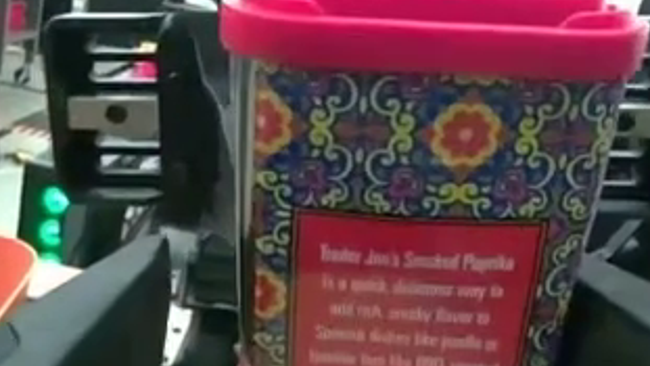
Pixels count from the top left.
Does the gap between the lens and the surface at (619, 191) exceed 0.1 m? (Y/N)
Y

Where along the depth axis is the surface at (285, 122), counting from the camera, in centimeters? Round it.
around 7 cm

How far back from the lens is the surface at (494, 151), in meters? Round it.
around 0.08 m

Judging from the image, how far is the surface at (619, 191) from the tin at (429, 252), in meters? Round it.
around 0.14 m

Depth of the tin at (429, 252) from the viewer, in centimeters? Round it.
around 8 cm

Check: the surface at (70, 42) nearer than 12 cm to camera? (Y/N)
N

